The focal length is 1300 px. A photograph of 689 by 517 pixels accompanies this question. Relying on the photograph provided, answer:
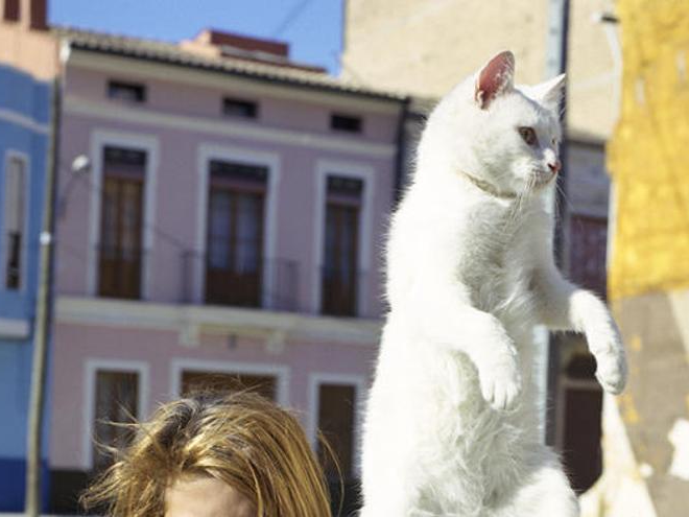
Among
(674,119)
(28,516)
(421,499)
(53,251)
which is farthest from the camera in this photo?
(53,251)

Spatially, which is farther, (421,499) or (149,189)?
(149,189)

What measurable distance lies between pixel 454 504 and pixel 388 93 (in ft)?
67.5

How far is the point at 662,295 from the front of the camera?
6.34 meters

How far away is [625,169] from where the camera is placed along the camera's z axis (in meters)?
6.69

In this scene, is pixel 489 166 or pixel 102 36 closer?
pixel 489 166

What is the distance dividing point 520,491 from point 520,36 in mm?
20906

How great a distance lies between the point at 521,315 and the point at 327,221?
20.1 metres

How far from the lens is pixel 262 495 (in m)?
1.88

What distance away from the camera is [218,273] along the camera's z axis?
21.7 metres

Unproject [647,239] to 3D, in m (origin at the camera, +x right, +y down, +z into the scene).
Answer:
(1.50, -0.09, 6.44)

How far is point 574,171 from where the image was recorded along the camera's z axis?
22.2 metres

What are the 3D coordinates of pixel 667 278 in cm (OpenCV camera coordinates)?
(156, 10, 629)

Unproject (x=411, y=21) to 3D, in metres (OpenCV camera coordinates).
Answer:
(1.33, -4.67, 25.64)

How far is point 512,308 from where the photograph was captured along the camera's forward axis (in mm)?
2361

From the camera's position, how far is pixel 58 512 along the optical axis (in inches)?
771

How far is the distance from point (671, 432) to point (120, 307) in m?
15.4

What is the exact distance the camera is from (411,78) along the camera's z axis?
25546mm

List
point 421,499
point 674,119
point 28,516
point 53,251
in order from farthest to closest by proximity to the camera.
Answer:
point 53,251 → point 28,516 → point 674,119 → point 421,499

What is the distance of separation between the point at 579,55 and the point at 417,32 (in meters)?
4.40

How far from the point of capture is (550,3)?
549 centimetres

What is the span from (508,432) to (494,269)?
29cm
